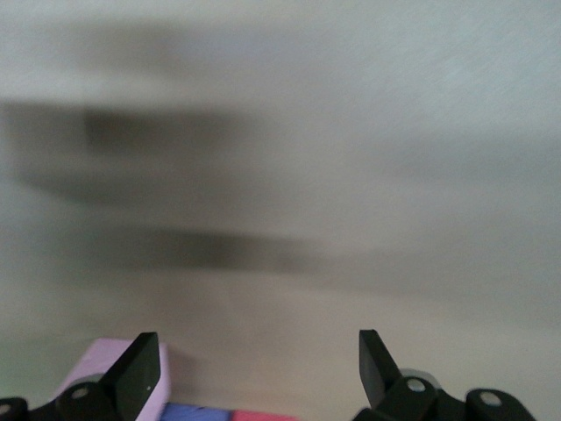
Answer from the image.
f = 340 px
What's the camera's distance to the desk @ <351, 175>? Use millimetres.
Approx. 240 mm.

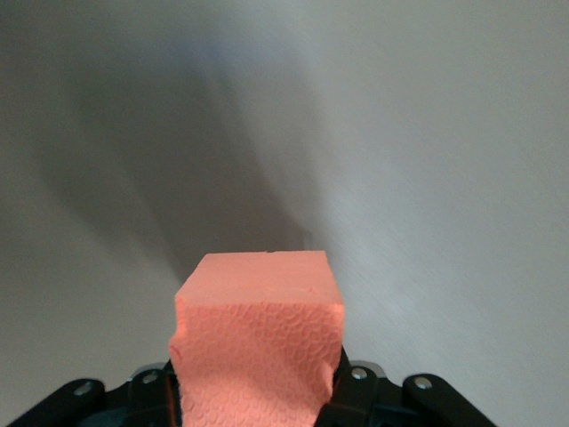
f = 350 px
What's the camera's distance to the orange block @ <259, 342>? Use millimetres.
Approx. 116 mm.

